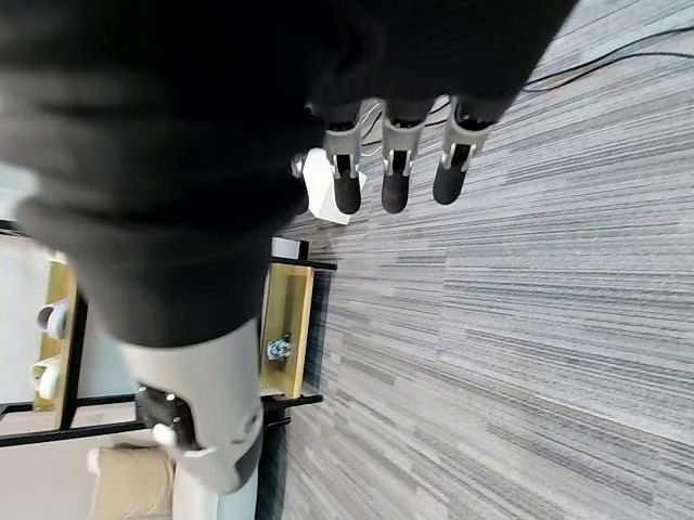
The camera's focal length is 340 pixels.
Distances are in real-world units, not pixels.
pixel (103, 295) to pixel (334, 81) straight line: 5.5 centimeters.
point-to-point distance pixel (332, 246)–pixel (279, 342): 44.9 centimeters.
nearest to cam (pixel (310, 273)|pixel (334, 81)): Pixel (334, 81).
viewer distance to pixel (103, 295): 5.2 centimeters.
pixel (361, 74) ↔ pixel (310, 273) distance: 126.9 centimeters.
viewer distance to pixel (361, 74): 6.5 centimeters.
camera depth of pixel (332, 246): 138.5 centimeters.
